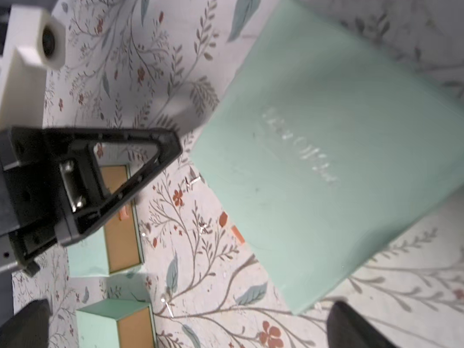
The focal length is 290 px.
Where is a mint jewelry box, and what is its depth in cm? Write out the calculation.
Pixel: (349, 148)
Opposite edges: (256, 40), (406, 230)
Apparent span = √((406 - 256)² + (230 - 40)²) = 242 px
Actual span ≈ 8.7 cm
Distance = focal length × actual span / apparent span = 290 × 8.7 / 242 = 10.4 cm
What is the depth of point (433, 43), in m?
0.114
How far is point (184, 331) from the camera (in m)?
0.226
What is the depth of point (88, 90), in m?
0.355
